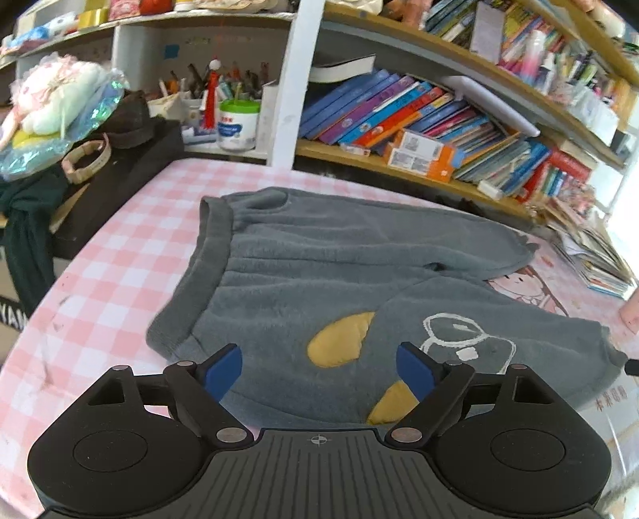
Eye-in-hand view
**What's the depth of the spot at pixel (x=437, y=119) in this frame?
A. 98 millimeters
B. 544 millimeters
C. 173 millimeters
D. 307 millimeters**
B.

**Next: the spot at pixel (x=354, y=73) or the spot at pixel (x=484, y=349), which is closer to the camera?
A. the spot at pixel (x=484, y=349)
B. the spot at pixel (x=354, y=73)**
A.

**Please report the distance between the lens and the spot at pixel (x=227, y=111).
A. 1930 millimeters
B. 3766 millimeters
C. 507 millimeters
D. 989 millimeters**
C.

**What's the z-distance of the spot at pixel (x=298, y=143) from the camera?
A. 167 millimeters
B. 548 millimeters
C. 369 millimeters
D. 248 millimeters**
B.

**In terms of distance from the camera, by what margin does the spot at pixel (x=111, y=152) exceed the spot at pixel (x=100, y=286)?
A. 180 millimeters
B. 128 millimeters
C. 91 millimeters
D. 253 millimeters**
B.

